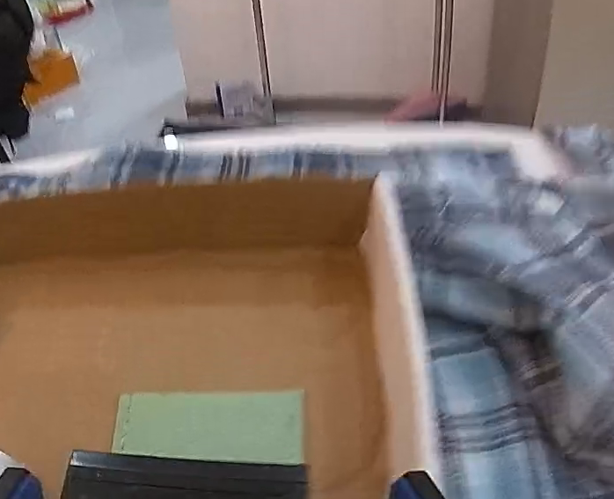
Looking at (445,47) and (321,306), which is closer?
(321,306)

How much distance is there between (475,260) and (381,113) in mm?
1535

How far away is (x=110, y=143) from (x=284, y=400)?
5.611 ft

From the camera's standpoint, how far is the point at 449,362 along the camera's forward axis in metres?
0.210

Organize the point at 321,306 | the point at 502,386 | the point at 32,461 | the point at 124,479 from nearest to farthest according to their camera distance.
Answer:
1. the point at 124,479
2. the point at 32,461
3. the point at 502,386
4. the point at 321,306

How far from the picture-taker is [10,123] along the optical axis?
134.2 cm

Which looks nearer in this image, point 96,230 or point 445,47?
point 96,230

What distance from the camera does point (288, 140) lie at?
0.323 metres

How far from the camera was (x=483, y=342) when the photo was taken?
21.4 cm

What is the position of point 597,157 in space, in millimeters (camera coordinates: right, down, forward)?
(178, -61, 293)

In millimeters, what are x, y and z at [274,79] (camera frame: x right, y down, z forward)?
(-85, -534, 1643)

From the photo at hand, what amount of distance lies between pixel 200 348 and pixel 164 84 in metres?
1.977

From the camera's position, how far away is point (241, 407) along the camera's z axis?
7.40 inches

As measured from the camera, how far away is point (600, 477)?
6.67 inches

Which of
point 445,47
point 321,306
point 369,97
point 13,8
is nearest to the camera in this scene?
point 321,306

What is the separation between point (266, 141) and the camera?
0.324 metres

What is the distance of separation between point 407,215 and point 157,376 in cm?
13.4

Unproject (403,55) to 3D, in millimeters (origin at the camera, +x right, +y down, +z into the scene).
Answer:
(305, -588, 1555)

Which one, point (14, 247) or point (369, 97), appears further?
point (369, 97)

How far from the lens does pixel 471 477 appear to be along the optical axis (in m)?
0.174

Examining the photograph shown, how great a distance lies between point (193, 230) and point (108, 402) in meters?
0.083

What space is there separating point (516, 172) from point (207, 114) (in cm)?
159.0

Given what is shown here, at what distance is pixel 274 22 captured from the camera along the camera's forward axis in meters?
1.505
